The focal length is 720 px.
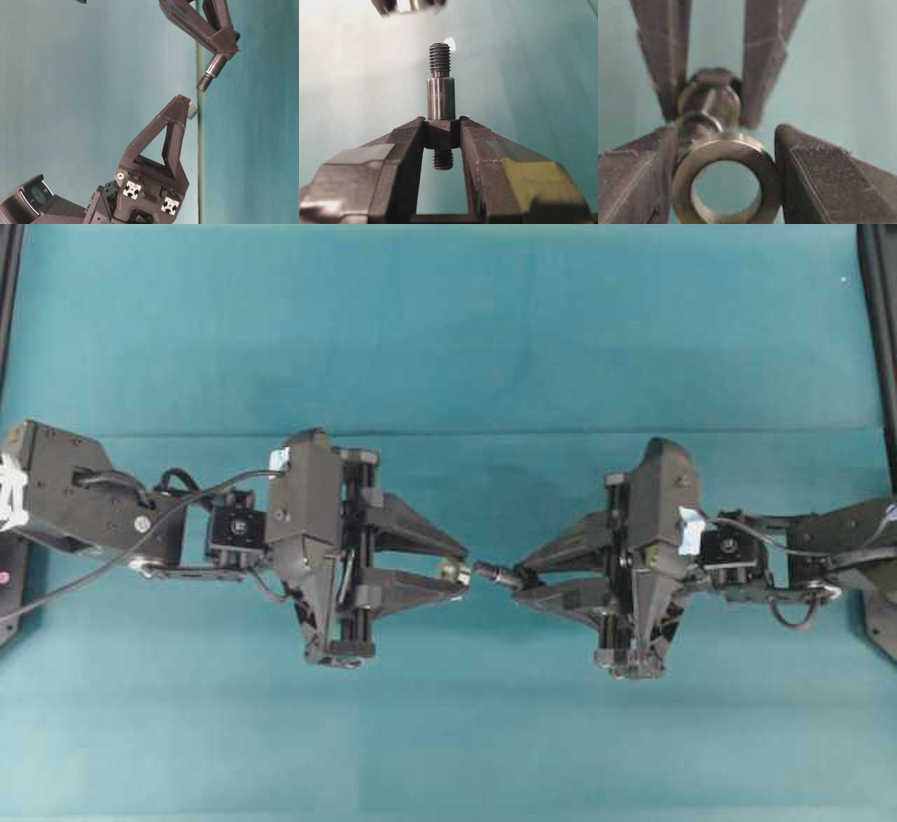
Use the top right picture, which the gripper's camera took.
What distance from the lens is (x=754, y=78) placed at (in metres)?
0.178

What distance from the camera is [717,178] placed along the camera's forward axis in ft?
0.986

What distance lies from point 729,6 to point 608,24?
59mm

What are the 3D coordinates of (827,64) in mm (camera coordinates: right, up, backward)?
(38, 22, -343)

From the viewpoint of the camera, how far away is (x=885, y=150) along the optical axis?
32.1cm

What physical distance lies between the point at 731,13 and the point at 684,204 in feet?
0.664

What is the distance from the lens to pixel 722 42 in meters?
0.339

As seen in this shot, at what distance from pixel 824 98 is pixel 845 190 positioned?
0.231m

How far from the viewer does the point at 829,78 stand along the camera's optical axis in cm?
33.9

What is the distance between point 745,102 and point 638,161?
6.0cm

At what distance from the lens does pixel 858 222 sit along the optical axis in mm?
88

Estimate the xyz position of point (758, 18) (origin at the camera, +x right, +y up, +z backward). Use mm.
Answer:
(3, 23, -177)

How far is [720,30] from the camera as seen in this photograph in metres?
0.343

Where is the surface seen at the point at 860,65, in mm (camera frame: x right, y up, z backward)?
(54, 22, -344)

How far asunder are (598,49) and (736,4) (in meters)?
0.072

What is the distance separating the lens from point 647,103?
316mm

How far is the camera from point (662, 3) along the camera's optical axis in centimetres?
17.7
